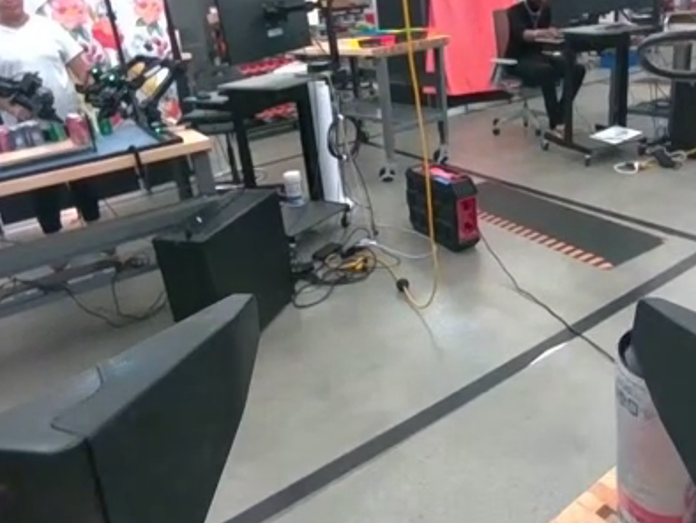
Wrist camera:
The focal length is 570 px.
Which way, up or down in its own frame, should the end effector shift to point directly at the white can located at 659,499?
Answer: down
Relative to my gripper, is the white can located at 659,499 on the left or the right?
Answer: right
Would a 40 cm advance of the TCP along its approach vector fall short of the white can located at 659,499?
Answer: no
